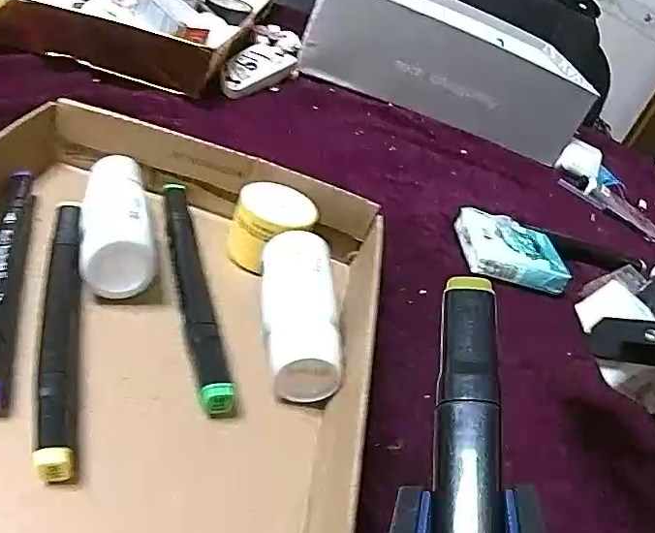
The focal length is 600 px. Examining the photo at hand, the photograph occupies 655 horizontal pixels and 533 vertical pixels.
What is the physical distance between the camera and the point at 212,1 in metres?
0.592

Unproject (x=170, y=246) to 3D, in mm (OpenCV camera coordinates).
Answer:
(-77, -11, 284)

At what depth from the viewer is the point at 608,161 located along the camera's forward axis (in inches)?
27.86

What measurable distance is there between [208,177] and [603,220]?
1.326ft

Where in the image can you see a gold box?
(119, 12)

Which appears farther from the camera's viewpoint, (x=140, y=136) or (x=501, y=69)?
(x=501, y=69)

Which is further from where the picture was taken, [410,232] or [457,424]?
[410,232]

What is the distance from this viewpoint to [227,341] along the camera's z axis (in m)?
0.261

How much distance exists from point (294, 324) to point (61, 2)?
42.9cm

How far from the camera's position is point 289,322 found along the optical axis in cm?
24.5

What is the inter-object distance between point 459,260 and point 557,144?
0.271 meters

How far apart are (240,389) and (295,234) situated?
0.079m

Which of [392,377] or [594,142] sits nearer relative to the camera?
[392,377]

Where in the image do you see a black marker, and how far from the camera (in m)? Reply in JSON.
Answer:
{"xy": [463, 438], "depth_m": 0.114}

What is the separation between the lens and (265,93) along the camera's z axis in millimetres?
487

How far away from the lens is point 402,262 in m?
0.363

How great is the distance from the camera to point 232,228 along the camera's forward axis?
304mm

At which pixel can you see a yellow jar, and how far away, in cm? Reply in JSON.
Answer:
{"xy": [269, 225], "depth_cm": 28.5}

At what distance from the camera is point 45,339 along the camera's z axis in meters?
0.209

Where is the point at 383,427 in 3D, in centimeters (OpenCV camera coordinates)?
(2.4, 7.1, 25.4)
